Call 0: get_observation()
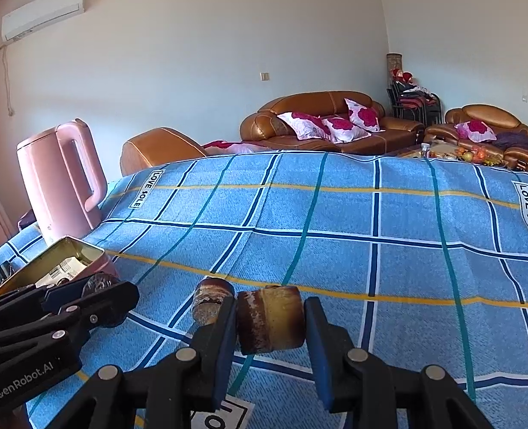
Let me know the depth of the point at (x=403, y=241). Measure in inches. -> Roughly 9.8 inches.
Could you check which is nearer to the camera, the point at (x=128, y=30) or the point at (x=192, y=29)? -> The point at (x=128, y=30) is closer.
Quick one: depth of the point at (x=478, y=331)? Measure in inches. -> Around 5.3 inches.
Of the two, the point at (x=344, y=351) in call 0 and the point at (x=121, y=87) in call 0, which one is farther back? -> The point at (x=121, y=87) in call 0, by depth.
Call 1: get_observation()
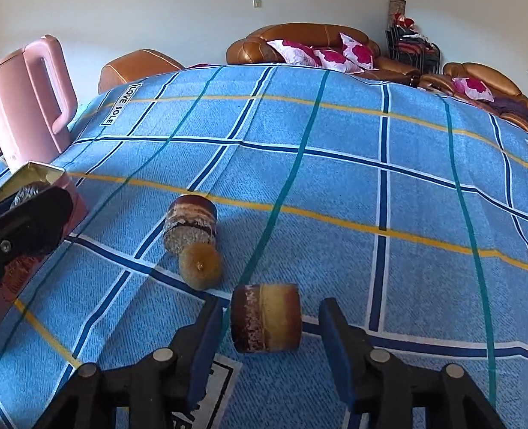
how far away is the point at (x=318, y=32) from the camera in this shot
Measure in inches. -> The point at (x=318, y=32) sits about 91.1 inches away.
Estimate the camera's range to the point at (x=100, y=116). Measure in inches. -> About 14.5 inches.
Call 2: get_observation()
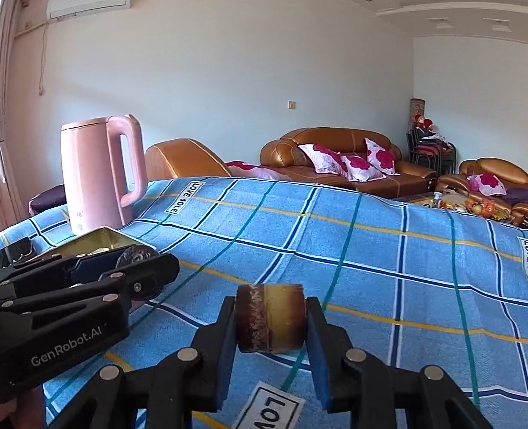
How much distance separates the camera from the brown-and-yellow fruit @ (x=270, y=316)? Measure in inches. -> Roughly 4.1 inches from the viewpoint.
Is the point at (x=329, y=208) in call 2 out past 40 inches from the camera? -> nope
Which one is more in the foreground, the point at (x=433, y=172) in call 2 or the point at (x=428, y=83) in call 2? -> The closer one is the point at (x=433, y=172) in call 2.
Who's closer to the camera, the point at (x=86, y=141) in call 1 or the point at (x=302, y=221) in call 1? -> The point at (x=302, y=221) in call 1 is in front.
